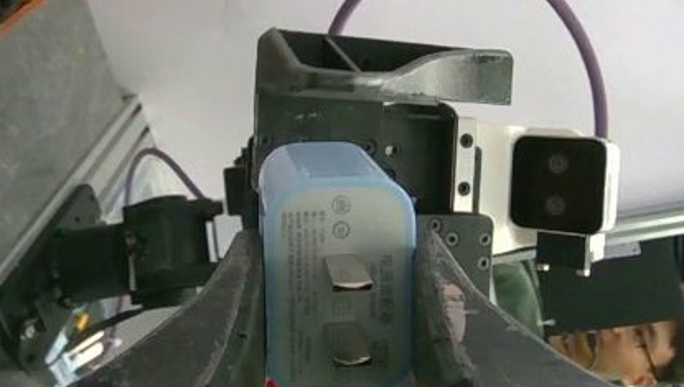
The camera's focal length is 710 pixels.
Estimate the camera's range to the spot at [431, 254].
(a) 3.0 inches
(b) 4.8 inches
b
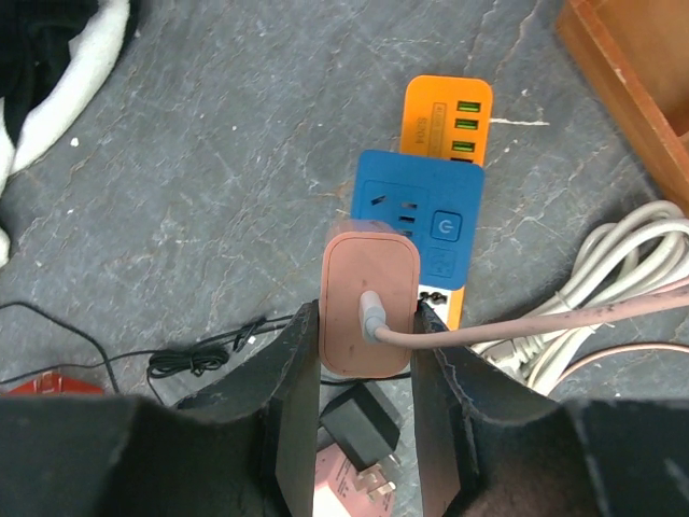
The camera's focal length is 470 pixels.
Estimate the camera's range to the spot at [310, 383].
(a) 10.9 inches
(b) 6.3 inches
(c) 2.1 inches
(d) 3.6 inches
d
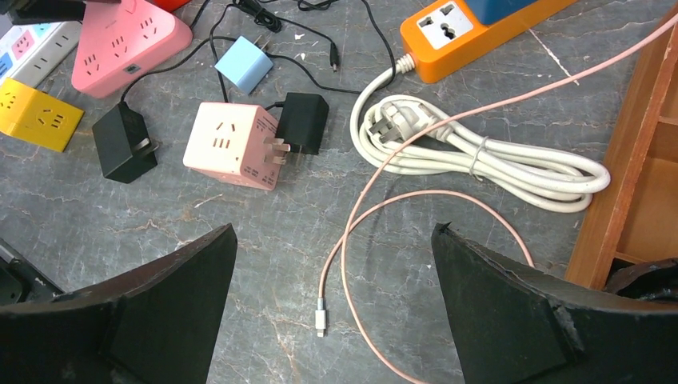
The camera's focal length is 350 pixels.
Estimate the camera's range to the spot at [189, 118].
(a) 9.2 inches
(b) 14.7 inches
b
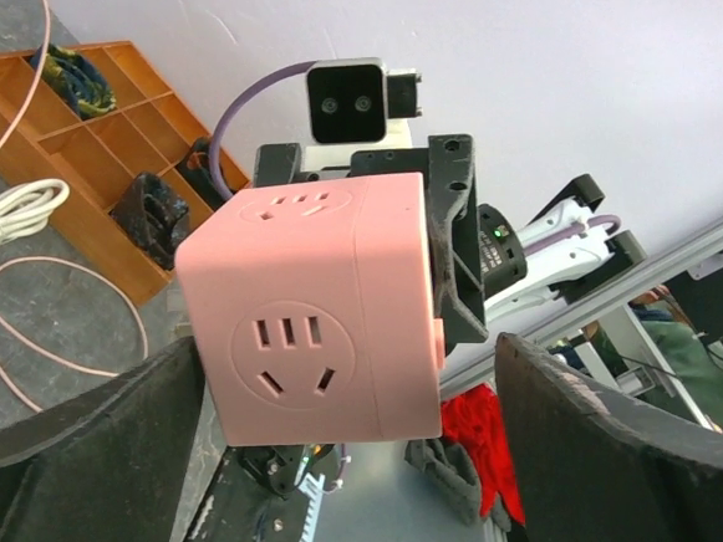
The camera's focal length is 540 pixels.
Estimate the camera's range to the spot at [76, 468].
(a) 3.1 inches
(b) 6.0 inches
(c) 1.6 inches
a
